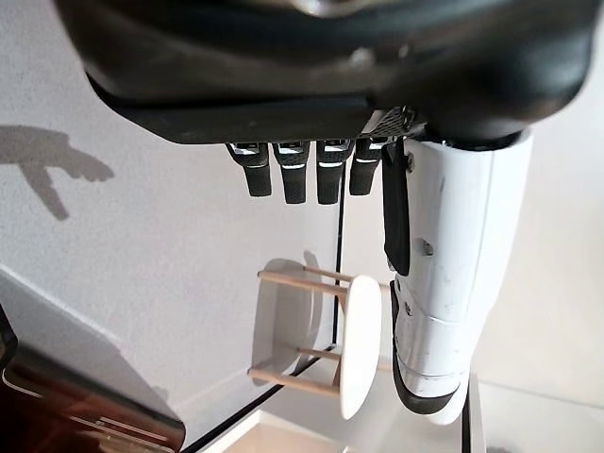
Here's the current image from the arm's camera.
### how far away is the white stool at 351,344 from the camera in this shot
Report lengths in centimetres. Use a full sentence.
Looking through the camera, the white stool at 351,344 is about 81.8 cm away.

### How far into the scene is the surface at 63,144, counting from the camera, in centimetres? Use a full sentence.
Relative to the camera, the surface at 63,144 sits at a depth of 57.4 cm.

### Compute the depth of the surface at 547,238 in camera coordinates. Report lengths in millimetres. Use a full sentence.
The surface at 547,238 sits 1218 mm from the camera.

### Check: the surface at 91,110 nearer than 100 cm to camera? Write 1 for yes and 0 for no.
1

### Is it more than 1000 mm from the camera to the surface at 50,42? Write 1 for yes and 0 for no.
0

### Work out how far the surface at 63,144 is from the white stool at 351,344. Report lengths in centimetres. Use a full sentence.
In the real scene, the surface at 63,144 and the white stool at 351,344 are separated by 78.6 cm, point to point.

